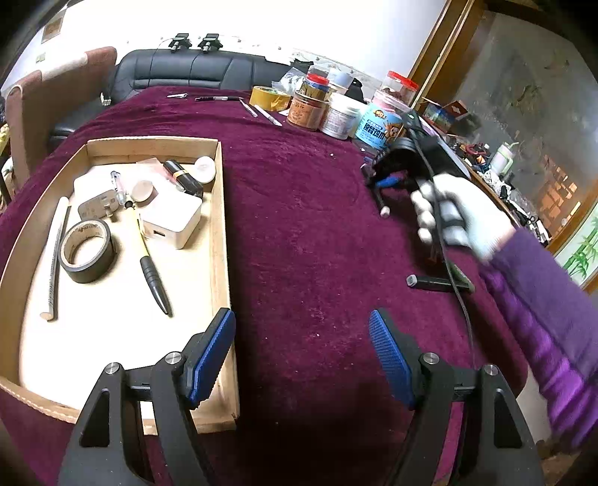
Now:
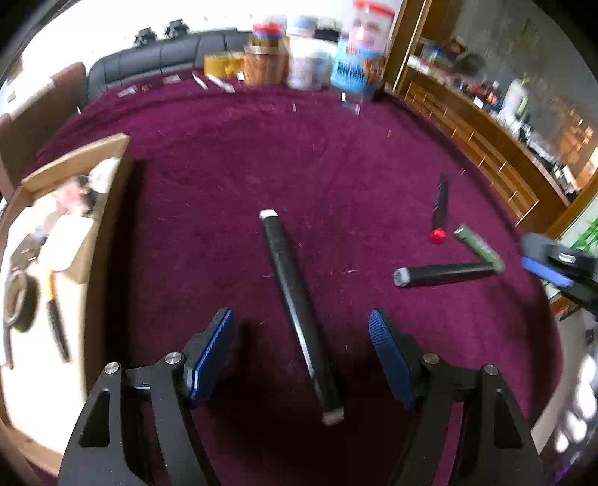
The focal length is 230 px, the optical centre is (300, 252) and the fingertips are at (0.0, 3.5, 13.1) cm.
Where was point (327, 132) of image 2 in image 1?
[358, 180]
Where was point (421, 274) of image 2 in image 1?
[423, 280]
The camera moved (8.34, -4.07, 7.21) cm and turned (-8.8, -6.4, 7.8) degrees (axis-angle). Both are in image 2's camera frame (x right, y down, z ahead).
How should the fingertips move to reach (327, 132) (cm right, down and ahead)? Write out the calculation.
Match in image 1: (358, 180)
Lens distortion: large, but it has little effect on this depth
Corrected for the turn = (358, 180) rotated by (8.8, 6.4, -7.8) degrees = (377, 126)
Shift in x = 377 - 327 = 50 px
Pixels from centre = 377 - 300 = 77 px
Depth = (focal length * move right - pixels from centre * move ahead) / shift = (230 * 8.34 - 77 * 7.21) / 50 = (1918.2 - 555.17) / 50 = 1363.03 / 50 = 27.3 cm
Right of the camera ~ 3.6 cm
Down from the camera ~ -15.9 cm
Offset = (right, down, depth) - fingertips = (3.6, -15.9, 27.3) - (0.0, 3.5, 13.1) = (3.6, -19.4, 14.2) cm
Between the fingers? no
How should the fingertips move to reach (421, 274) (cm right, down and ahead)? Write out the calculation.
Match in image 1: (423, 280)
Lens distortion: large, but it has little effect on this depth
Corrected for the turn = (423, 280) rotated by (8.8, 6.4, -7.8) degrees = (459, 225)
Shift in y = 225 - 274 = -49 px
Pixels from centre = 225 - 252 = -27 px
Depth = (focal length * move down - pixels from centre * move ahead) / shift = (230 * (-4.07) - (-27) * 7.21) / (-49) = (-936.1 - (-194.67)) / (-49) = -741.43 / (-49) = 15.1 cm
Right of the camera ~ 8.9 cm
Down from the camera ~ 1.6 cm
Offset = (right, down, depth) - fingertips = (8.9, 1.6, 15.1) - (0.0, 3.5, 13.1) = (8.9, -1.9, 2.0) cm
Between the fingers? no
